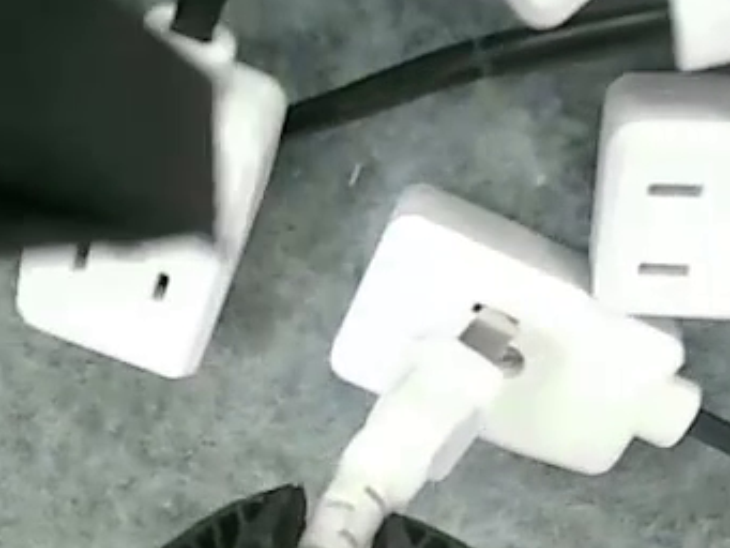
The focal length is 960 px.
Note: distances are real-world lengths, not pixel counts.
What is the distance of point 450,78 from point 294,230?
0.119ft

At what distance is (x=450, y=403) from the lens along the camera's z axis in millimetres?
134

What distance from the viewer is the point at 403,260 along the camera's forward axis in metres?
0.14

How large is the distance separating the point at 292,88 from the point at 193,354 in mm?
43

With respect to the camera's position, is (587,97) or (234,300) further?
(234,300)

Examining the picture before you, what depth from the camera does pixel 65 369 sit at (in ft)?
0.59

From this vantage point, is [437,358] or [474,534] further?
[474,534]

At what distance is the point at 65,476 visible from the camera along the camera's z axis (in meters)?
0.19

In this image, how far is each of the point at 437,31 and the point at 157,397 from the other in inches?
3.32

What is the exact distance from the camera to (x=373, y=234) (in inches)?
6.09

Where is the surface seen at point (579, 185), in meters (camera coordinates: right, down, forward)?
(0.032, -0.013, 0.144)

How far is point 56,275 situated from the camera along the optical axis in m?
0.15

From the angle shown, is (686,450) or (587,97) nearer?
(587,97)

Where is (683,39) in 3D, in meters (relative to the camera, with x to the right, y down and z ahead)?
(0.038, -0.028, 0.117)

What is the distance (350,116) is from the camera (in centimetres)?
14.6

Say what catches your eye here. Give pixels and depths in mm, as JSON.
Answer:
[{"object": "white outlet socket", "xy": [572, 373], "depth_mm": 146}, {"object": "white two-prong plug", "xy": [416, 429], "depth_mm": 130}]

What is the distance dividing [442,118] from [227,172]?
0.03m

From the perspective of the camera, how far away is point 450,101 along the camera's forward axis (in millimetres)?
143
